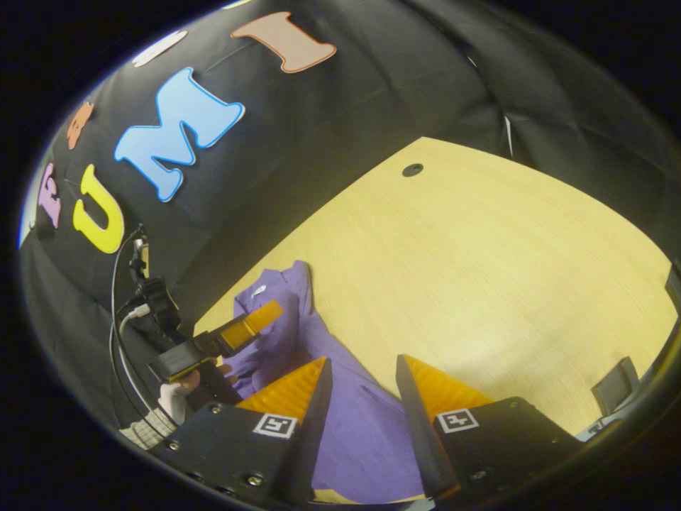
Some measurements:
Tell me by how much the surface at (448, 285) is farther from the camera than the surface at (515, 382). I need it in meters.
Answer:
0.130
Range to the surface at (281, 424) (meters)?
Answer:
0.063
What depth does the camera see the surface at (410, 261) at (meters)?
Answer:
0.344
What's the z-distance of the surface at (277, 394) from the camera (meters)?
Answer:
0.095
